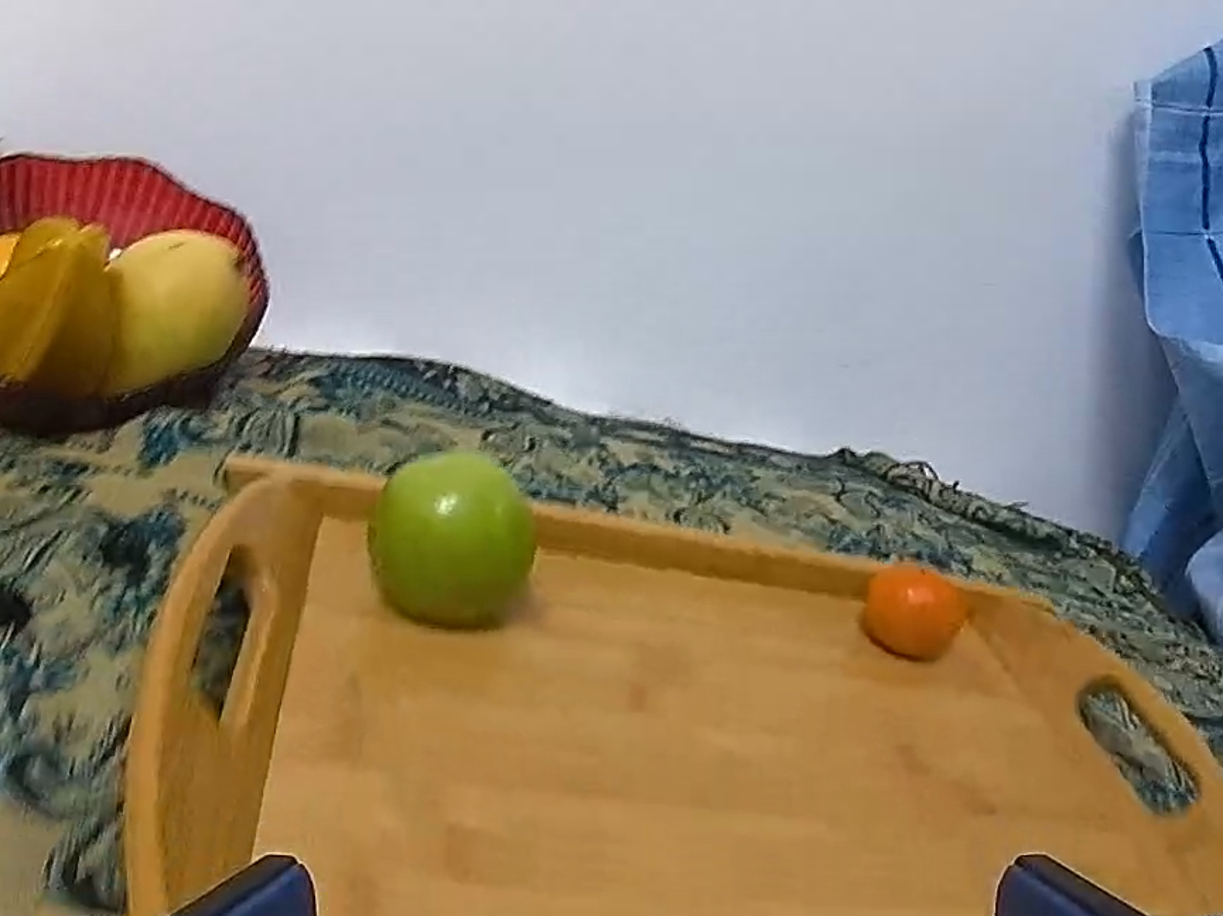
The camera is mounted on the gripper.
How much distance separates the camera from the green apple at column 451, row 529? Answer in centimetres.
35 cm

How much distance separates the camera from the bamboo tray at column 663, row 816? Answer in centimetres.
31 cm

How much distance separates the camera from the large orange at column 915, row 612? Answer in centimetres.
43 cm

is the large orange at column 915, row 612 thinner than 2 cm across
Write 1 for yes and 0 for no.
0

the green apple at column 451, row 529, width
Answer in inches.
2 in

